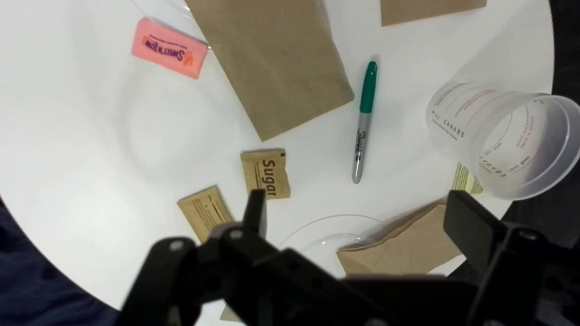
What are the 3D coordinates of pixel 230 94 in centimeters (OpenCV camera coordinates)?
(-6.1, -6.8, 32.6)

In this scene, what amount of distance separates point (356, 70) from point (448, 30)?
0.10 meters

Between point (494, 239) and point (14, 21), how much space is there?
1.233ft

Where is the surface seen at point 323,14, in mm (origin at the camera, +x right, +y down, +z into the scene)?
(28, -136, 302)

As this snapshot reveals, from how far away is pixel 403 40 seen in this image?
0.32 m

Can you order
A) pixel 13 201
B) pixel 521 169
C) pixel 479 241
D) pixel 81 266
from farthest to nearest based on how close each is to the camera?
pixel 81 266 > pixel 13 201 > pixel 521 169 > pixel 479 241

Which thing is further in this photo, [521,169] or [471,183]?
[471,183]

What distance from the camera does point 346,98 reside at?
34.0cm

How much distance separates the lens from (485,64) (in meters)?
0.34

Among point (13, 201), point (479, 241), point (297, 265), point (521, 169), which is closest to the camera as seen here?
point (297, 265)

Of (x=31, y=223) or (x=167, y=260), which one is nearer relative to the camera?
(x=167, y=260)

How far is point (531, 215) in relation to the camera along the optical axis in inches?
57.65

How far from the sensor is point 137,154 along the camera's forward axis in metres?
0.34

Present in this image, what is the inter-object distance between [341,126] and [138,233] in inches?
10.29

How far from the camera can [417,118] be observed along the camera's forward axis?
0.36 meters

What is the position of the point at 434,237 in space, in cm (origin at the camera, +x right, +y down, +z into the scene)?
(17.8, 9.2, 41.8)

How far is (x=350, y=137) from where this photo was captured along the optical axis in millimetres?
362

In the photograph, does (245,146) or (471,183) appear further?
(471,183)

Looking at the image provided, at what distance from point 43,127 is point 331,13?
0.29m

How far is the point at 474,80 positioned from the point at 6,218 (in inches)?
31.39

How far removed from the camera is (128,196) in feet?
1.19

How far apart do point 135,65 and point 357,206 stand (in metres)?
0.28

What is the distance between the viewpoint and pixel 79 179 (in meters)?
0.35
